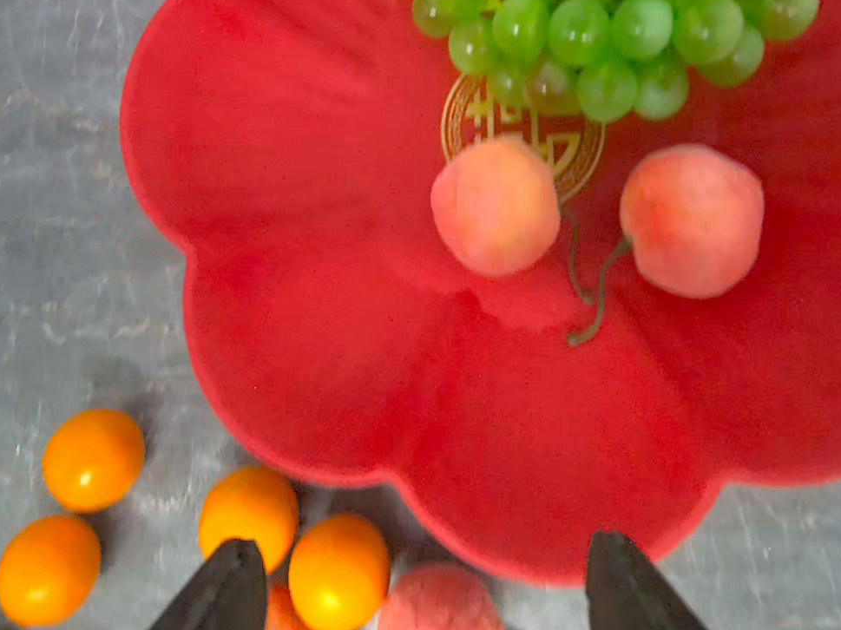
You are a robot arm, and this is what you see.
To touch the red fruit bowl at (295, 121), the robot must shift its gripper 5 centimetres to the left, 2 centimetres up and 15 centimetres forward.
